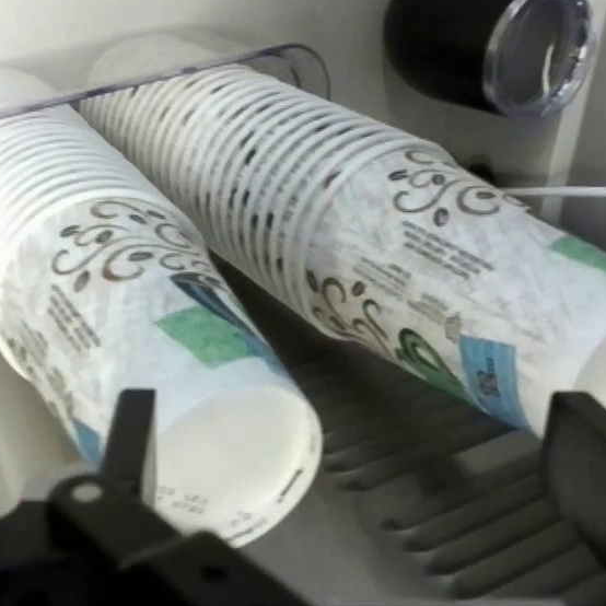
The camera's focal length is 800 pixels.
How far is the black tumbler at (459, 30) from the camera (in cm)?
50.2
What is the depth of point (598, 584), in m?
0.273
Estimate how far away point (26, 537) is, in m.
0.115
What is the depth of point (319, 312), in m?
0.322
